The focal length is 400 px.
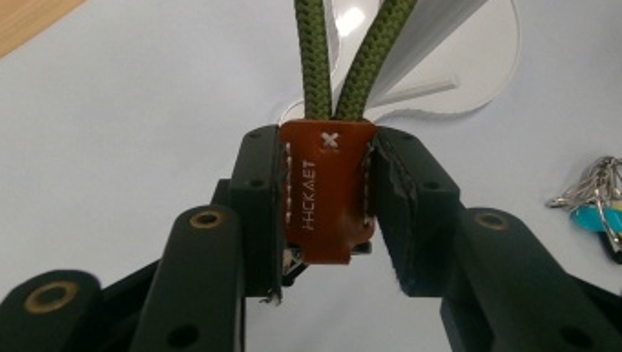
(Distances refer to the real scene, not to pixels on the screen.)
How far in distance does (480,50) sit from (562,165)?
0.402ft

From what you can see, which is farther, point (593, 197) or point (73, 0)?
point (593, 197)

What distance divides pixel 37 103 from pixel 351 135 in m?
0.244

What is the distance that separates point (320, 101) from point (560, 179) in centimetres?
31.6

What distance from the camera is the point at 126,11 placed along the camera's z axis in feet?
0.898

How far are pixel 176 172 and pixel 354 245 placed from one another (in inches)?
7.52

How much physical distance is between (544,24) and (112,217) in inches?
15.60

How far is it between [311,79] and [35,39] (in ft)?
0.814

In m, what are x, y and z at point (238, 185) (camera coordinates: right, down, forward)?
(-0.015, 0.002, 0.079)

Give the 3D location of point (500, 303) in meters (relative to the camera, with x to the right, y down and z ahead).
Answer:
(0.028, 0.019, 0.059)

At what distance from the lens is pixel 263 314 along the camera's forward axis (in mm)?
264

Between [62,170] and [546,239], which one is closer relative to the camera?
[62,170]

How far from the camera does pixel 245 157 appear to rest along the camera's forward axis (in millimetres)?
91

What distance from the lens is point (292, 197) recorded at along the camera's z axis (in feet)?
0.333

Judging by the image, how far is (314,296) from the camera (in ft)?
0.899

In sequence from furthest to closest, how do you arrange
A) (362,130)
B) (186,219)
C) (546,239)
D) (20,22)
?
(546,239) → (20,22) → (362,130) → (186,219)

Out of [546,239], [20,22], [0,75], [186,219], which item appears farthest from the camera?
[546,239]

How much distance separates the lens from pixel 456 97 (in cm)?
31.2

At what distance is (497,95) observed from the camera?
1.104 ft

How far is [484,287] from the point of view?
64mm

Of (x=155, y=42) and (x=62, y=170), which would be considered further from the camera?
(x=155, y=42)

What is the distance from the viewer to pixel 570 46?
0.365 metres

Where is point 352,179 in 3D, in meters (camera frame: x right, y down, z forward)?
(0.011, 0.001, 0.101)
